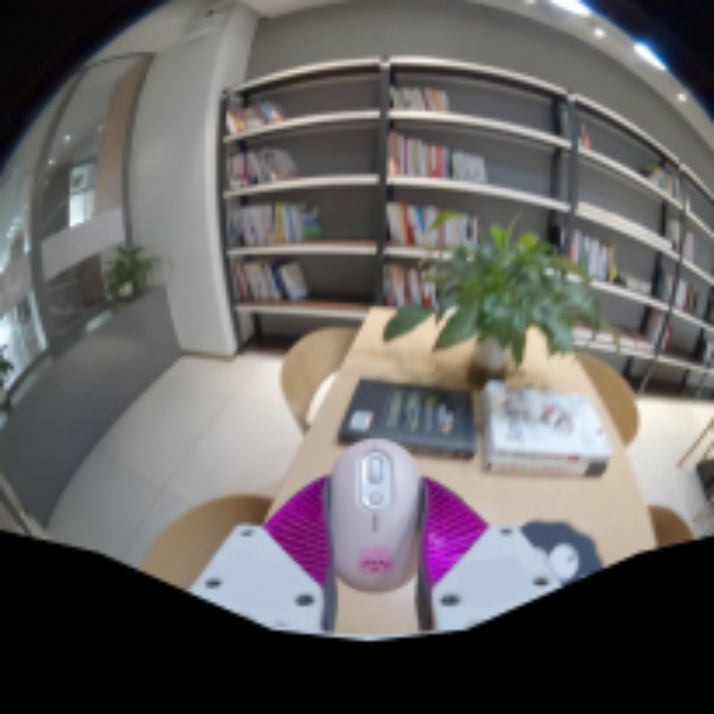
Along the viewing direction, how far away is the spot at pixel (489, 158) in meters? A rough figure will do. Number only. 1.5
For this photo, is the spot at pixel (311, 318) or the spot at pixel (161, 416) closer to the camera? spot at pixel (161, 416)
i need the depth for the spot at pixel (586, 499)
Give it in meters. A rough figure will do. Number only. 0.4
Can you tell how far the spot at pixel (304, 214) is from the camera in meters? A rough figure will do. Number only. 1.9
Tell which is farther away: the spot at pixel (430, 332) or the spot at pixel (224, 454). spot at pixel (224, 454)
